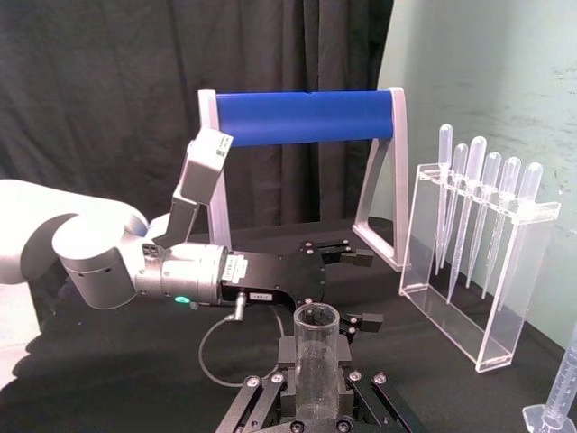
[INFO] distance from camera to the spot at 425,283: 518 mm
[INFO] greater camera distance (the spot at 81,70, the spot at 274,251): the spot at 81,70
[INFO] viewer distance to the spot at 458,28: 892 mm
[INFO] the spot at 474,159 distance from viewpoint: 379 mm
